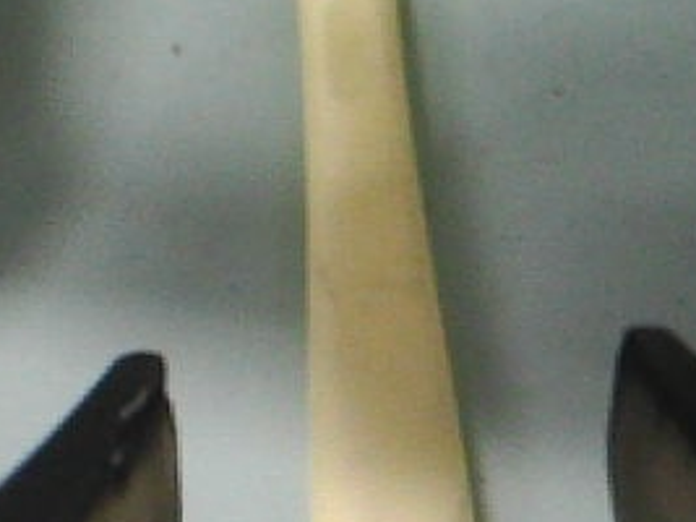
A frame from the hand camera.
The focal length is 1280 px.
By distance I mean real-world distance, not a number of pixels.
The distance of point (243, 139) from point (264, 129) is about 0.3 cm.
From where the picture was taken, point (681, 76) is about 16.2 cm away.
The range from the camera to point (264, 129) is 16.2 cm.
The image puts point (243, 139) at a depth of 16.2 cm.
